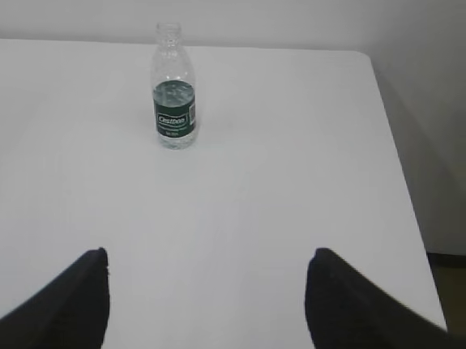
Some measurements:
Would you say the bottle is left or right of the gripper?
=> The bottle is positioned to the gripper's left.
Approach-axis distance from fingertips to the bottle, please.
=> Ignoring sideways offset, the bottle is ahead of the fingertips along the gripper's axis by 409 millimetres.
